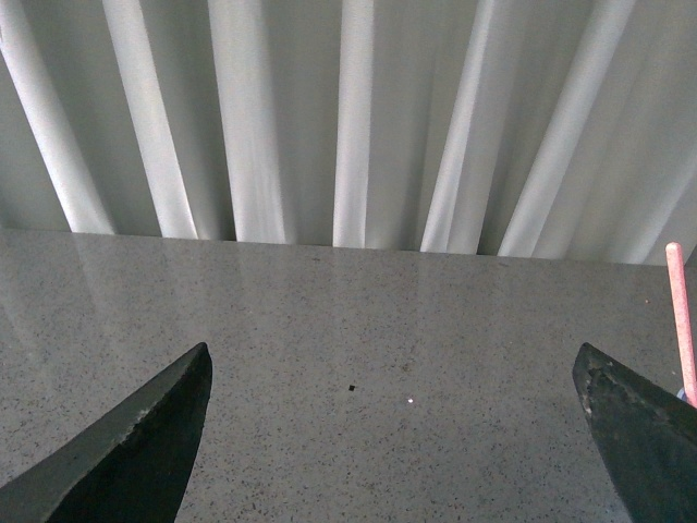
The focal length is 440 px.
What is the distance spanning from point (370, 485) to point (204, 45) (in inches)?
20.93

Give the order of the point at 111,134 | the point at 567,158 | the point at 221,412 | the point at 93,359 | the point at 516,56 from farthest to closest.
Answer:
the point at 111,134 > the point at 567,158 > the point at 516,56 > the point at 93,359 > the point at 221,412

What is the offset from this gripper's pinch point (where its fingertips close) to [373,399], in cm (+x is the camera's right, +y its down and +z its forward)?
(1.6, 10.7, 32.5)

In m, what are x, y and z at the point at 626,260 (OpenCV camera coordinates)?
(0.439, -0.011, 0.678)

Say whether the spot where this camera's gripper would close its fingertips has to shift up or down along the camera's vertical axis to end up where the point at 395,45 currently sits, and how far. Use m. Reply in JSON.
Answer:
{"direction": "up", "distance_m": 0.283}

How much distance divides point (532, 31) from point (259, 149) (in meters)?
0.361

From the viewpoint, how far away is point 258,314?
1.747 feet

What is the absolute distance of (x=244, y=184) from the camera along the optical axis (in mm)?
614

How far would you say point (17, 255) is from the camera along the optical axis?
0.627 meters

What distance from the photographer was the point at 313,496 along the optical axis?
0.342m

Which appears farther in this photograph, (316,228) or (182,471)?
(316,228)

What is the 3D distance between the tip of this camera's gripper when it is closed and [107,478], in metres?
0.059

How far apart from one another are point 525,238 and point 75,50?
0.663 m

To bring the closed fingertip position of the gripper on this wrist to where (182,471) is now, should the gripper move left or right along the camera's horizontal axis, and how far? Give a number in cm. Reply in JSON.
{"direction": "left", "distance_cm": 4.2}

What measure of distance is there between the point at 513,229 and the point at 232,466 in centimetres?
49.9

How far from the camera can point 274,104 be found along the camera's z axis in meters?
0.547

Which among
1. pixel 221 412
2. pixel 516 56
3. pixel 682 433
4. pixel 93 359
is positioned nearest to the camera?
pixel 682 433

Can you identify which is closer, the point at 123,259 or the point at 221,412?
the point at 221,412

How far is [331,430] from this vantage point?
39.5 centimetres

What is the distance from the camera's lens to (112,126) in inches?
23.76

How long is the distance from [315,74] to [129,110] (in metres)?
0.257

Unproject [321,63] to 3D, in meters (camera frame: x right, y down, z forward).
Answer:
(-0.032, -0.255, 0.540)

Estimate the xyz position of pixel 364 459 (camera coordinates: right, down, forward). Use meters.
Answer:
(0.014, 0.164, 0.372)

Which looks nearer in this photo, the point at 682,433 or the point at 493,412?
the point at 682,433

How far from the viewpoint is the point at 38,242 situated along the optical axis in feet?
2.161

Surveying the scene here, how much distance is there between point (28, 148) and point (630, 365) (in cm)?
83.5

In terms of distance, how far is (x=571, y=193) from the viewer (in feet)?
1.994
